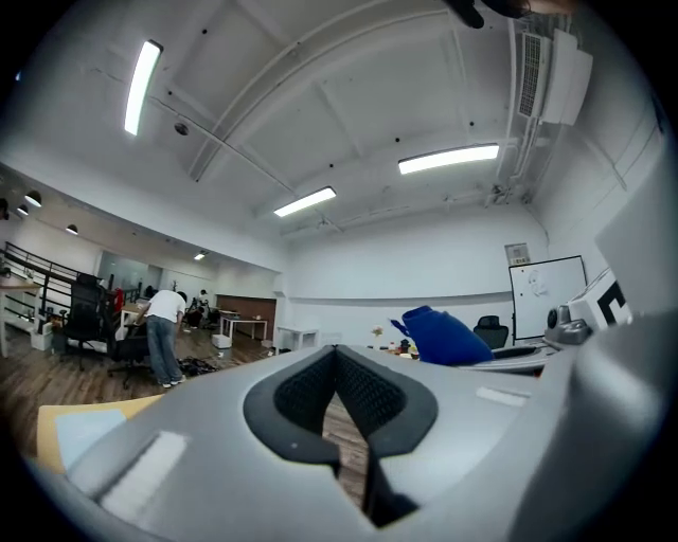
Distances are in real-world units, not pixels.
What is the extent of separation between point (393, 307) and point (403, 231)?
5.193 ft

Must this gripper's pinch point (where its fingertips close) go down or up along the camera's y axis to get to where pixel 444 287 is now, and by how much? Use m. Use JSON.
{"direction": "down", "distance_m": 0.312}

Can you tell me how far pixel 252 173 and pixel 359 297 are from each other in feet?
10.840

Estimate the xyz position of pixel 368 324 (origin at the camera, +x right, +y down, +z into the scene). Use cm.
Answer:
(69.5, 119.2, 317.4)

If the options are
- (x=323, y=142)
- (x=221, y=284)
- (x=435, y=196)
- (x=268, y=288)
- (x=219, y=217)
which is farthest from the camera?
(x=221, y=284)

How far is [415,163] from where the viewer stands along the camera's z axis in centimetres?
157.8

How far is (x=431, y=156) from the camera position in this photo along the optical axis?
1.439 metres

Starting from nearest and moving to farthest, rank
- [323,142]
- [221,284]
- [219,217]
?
[323,142], [219,217], [221,284]

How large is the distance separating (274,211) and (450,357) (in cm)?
308.4

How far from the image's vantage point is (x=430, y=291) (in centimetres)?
266.1

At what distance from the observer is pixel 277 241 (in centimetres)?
425.1

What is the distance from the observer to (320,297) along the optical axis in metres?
3.784

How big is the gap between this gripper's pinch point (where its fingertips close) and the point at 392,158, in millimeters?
2815

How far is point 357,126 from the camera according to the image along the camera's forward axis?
5.748ft

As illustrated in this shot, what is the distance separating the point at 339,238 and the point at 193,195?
133.08 inches

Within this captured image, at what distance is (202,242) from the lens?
2.618 m

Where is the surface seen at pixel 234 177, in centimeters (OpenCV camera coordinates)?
(-201.4, -182.0, 266.5)

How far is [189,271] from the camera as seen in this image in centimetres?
475.6

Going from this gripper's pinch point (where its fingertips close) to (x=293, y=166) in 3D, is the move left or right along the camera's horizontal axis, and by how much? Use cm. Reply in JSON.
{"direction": "left", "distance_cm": 72.8}

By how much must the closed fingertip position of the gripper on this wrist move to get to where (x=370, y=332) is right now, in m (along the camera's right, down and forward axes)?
(0.725, 1.303, 3.000)

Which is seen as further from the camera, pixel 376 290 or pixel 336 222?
pixel 336 222

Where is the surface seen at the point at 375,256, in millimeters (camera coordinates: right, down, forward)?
(870, -227, 3331)

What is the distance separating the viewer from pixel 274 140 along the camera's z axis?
2012mm

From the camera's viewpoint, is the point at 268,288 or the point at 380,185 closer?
the point at 380,185

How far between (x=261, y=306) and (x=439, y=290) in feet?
16.519

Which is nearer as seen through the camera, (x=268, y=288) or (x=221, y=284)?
(x=268, y=288)

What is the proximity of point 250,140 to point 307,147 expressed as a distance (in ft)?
3.088
